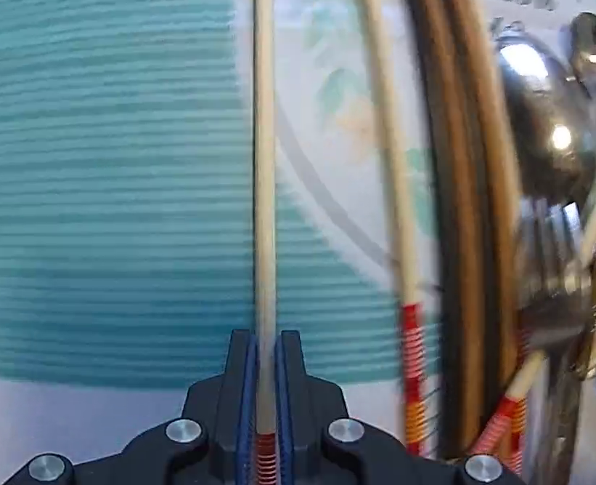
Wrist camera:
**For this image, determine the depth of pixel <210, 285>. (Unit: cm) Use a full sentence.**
The distance from the camera to pixel <210, 285> comes out to 13 centimeters.

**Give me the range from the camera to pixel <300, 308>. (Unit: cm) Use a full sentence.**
Pixel <300, 308> lies at roughly 13 centimeters from the camera.

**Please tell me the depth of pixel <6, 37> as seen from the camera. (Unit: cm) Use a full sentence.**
The estimated depth of pixel <6, 37> from the camera is 12 centimeters.

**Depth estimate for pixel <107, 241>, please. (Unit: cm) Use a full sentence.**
From the viewpoint of this photo, pixel <107, 241> is 13 centimeters away.

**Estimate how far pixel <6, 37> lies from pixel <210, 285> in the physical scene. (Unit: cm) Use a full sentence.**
The distance of pixel <210, 285> from pixel <6, 37> is about 12 centimeters.

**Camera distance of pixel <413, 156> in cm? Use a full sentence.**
The estimated depth of pixel <413, 156> from the camera is 14 centimeters.

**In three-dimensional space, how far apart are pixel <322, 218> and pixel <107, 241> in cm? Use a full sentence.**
As the crow flies, pixel <322, 218> to pixel <107, 241> is 7 centimeters.

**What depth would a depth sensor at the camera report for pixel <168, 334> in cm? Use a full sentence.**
Pixel <168, 334> has a depth from the camera of 13 centimeters.

